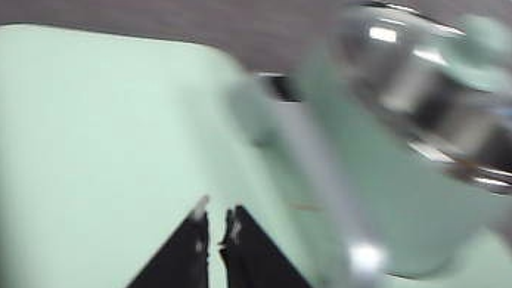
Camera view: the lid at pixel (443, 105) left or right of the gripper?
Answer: Right.
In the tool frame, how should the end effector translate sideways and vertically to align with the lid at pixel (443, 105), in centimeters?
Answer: Right by 13.1 centimeters, down by 8.7 centimeters.
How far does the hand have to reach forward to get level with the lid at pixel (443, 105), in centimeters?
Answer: 25.5 centimeters.
